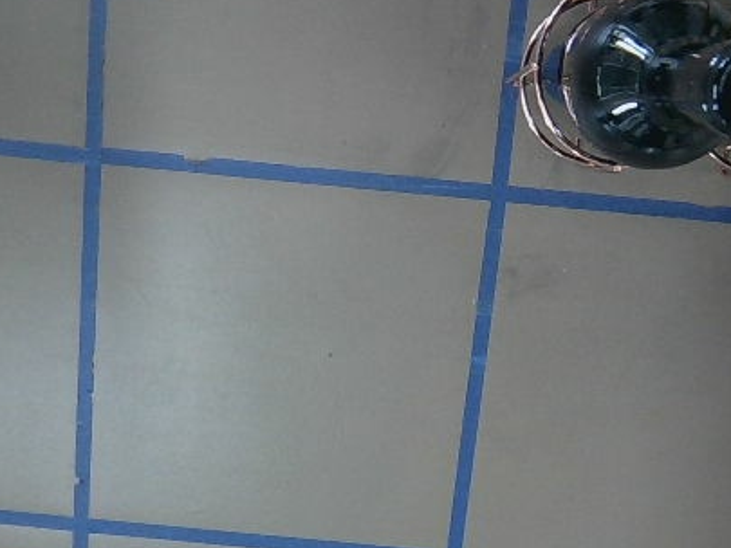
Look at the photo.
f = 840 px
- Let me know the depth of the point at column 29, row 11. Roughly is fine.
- Roughly 51 centimeters.
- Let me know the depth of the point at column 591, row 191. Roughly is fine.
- Roughly 50 centimeters.
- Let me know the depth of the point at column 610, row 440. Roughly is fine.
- Roughly 52 centimeters.
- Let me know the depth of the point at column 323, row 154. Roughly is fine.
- Roughly 51 centimeters.
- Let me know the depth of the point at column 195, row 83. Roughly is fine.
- Roughly 50 centimeters.
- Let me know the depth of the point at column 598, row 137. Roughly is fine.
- Roughly 34 centimeters.
